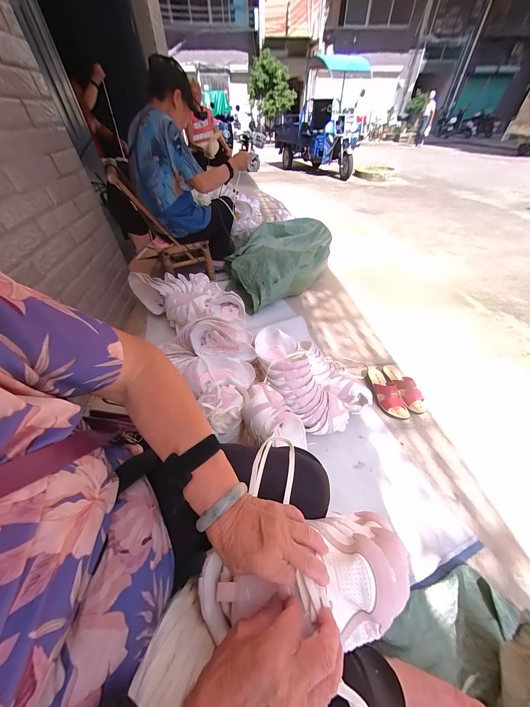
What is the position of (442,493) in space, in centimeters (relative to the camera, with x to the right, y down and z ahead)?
(52.3, 41.4, 68.4)

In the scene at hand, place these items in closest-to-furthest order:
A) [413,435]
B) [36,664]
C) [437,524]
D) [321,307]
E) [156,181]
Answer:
[36,664] < [437,524] < [413,435] < [156,181] < [321,307]

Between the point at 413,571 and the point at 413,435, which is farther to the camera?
the point at 413,435

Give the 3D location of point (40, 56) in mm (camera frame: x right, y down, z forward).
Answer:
(-945, -1252, 978)

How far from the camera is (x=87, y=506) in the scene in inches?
7.59

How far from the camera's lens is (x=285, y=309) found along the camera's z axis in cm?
130.5

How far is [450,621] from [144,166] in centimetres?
178.0

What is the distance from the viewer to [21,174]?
641 millimetres

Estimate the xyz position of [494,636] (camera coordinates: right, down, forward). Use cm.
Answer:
(48.0, 59.1, 48.6)

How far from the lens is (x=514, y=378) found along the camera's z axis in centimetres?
112.0

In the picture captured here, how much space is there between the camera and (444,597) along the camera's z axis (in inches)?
20.71

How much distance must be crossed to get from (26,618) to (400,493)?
799 millimetres

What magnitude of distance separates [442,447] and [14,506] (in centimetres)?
101.7

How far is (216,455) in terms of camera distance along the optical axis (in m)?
0.273

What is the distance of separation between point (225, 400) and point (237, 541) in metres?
0.365

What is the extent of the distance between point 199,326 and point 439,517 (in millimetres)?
887

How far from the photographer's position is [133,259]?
62.09 inches

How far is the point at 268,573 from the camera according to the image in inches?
8.77

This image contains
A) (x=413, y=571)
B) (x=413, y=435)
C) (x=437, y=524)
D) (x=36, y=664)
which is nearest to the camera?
(x=36, y=664)

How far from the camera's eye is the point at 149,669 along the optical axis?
0.718 ft

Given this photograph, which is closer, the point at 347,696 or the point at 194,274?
the point at 347,696
